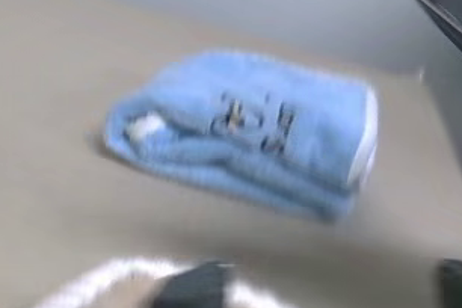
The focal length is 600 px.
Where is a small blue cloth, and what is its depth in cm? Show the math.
Position in the image: (260, 129)
Edge pixels: (126, 98), (374, 158)
Apparent size = √((374 - 126)² + (158 - 98)²) = 255 px
Actual size ≈ 14.3 cm
Distance from the camera = focal length × actual size / apparent size = 600 × 14.3 / 255 = 33.6 cm
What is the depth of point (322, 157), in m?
0.330
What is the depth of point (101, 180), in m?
0.325
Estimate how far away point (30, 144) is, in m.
0.337
